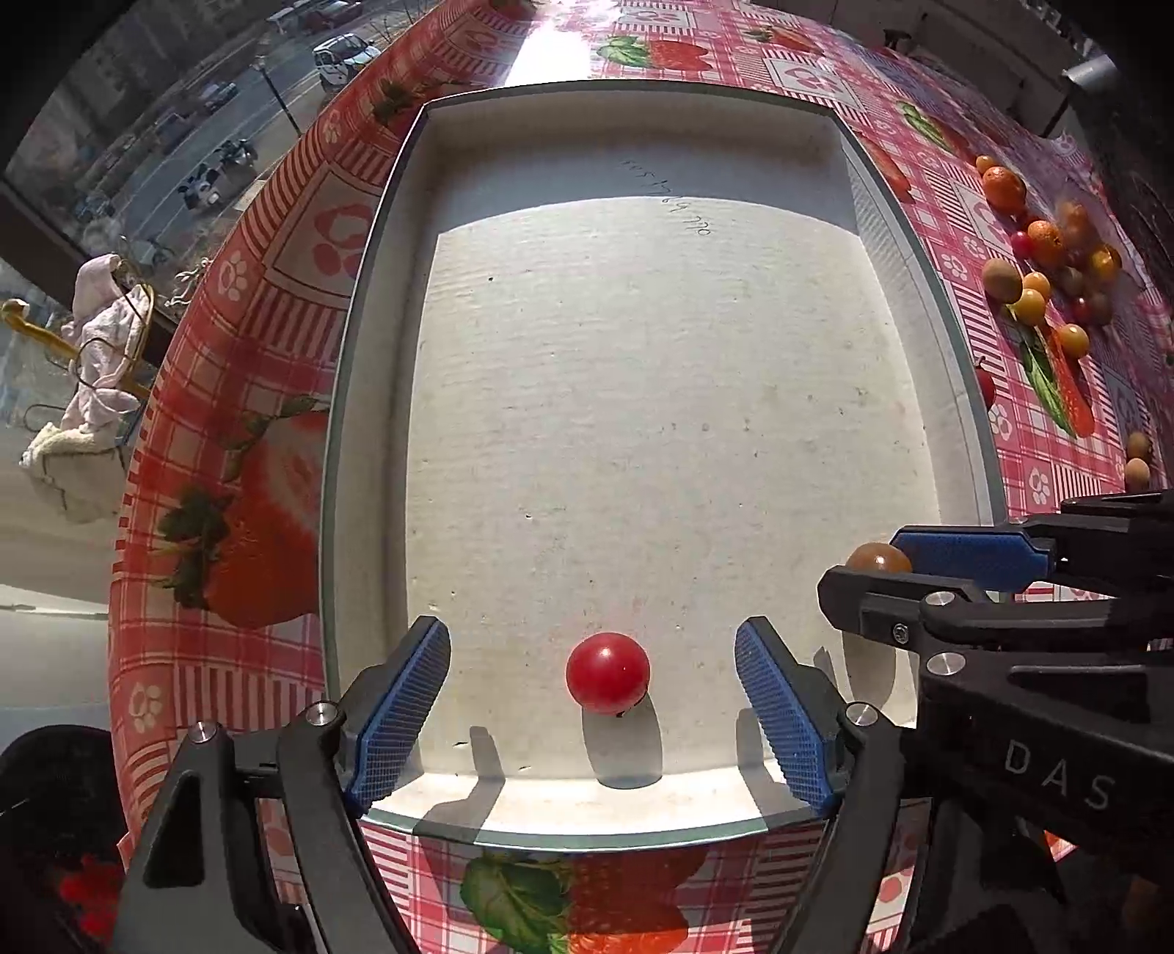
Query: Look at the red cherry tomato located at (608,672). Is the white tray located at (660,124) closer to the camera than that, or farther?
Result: farther
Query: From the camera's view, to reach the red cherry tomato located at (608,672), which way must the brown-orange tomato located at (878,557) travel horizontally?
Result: left
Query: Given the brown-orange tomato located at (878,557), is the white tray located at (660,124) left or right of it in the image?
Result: left
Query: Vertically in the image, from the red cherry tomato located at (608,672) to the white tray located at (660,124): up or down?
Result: up
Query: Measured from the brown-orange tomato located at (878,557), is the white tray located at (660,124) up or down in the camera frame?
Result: up
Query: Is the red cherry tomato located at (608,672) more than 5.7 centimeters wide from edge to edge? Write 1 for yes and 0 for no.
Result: 0
